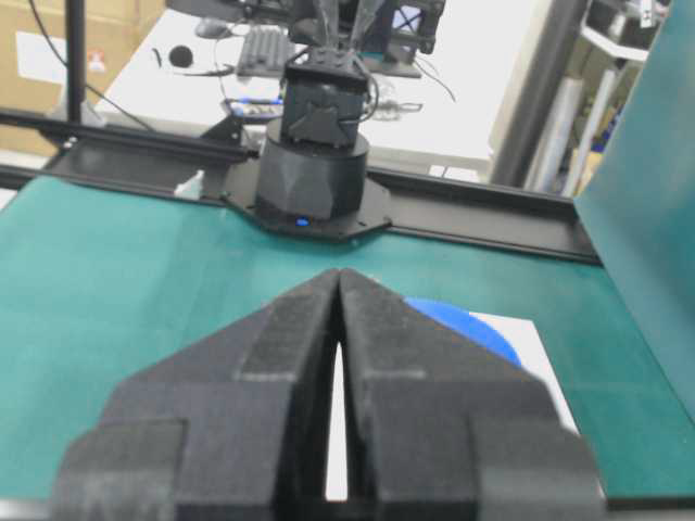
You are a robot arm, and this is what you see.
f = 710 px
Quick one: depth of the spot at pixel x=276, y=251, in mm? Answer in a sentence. The camera sees the spot at pixel x=276, y=251 at a depth of 666 mm.
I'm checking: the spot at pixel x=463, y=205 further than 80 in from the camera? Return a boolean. False
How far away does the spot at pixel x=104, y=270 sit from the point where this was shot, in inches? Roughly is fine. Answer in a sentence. Measured from the camera, the spot at pixel x=104, y=270 is 24 in away.
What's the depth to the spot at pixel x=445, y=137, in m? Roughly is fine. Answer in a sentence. The spot at pixel x=445, y=137 has a depth from the camera of 1.07 m.
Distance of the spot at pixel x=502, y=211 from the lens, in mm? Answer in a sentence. From the viewpoint of this photo, the spot at pixel x=502, y=211 is 833 mm away.
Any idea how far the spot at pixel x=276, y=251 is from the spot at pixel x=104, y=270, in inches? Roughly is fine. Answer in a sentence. Going straight from the spot at pixel x=276, y=251 to the spot at pixel x=104, y=270 covers 6 in.
